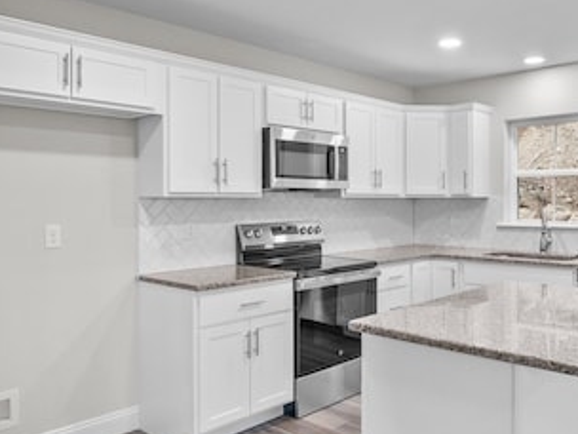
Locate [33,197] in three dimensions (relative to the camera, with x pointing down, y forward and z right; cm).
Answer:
(-10, 317, -130)

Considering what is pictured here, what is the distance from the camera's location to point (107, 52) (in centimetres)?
314

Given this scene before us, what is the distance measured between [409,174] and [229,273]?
2089mm

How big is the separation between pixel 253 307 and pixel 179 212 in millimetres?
820

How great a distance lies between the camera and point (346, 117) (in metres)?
4.36

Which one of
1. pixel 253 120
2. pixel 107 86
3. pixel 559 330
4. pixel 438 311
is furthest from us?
pixel 253 120

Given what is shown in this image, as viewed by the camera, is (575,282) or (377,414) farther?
(575,282)

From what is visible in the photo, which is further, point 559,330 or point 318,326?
point 318,326

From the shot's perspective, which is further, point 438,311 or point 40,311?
point 40,311

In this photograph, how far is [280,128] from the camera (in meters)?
3.79

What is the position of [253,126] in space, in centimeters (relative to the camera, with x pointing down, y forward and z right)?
(-58, 373, -20)

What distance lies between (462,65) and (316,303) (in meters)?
2.37

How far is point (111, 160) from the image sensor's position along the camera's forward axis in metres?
3.45

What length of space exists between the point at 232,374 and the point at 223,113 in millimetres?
1562

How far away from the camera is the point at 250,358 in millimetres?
3314

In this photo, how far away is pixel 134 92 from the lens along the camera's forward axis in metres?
3.23

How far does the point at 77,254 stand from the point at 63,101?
32.8 inches

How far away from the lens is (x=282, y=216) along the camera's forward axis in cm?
430

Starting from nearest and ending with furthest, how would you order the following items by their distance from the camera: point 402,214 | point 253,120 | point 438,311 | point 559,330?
point 559,330, point 438,311, point 253,120, point 402,214

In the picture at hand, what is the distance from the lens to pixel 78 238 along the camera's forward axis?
10.9 ft

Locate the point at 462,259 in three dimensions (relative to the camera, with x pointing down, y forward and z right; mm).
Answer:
(348, 4377, 1414)

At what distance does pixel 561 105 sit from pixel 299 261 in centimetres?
249

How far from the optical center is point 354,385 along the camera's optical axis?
3935 millimetres
